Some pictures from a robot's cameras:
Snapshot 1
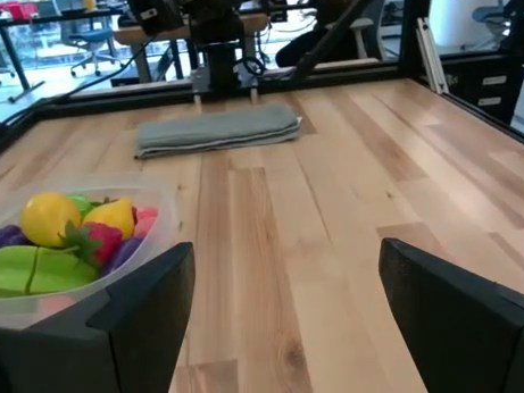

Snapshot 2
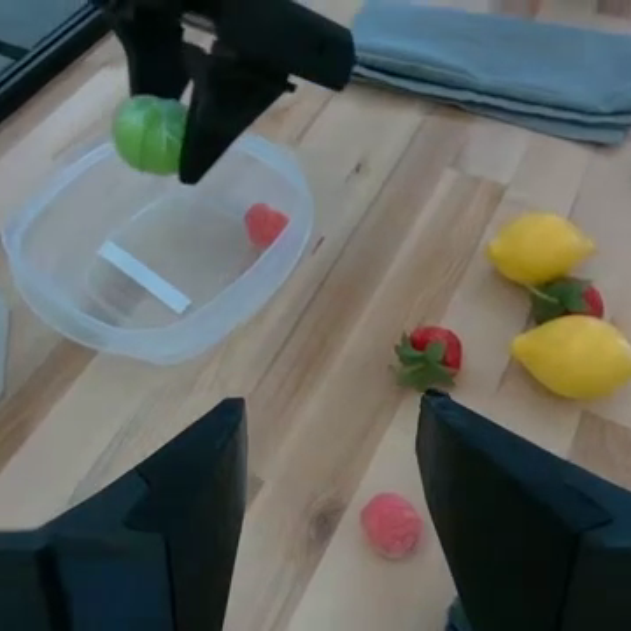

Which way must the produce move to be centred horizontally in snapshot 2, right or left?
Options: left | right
left
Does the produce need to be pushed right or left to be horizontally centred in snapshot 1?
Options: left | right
right
